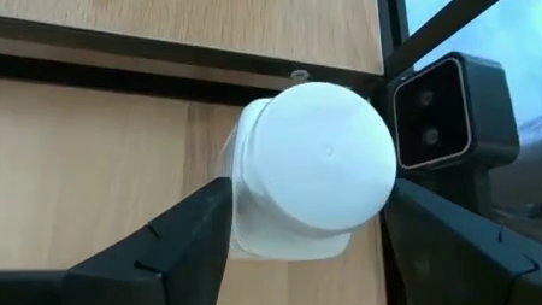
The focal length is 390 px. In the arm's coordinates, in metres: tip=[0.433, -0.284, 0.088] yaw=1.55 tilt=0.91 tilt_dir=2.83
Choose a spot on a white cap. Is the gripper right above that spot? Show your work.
White cap: at (318, 168)
Going straight down, the gripper lands at: (307, 202)
Offset right in the picture ≈ -0.003 m
Offset up in the picture ≈ 0.005 m
Picture right, in the arm's axes = (cos(yaw), sin(yaw)) = (cos(1.55), sin(1.55)) = (0.021, 1.000)
Picture up, in the arm's axes = (-sin(yaw), cos(yaw)) = (-1.000, 0.021)
Move = offset right × picture right + offset up × picture up = -0.003 × (0.021, 1.000) + 0.005 × (-1.000, 0.021) = (-0.005, -0.003) m
Goal = tip + move = (0.433, -0.284) + (-0.005, -0.003) = (0.428, -0.287) m
Distance to move = √((-0.005)² + (-0.003)²) = 0.006 m
Lined up (within 0.02 m)? 0.006 < 0.02, so yes
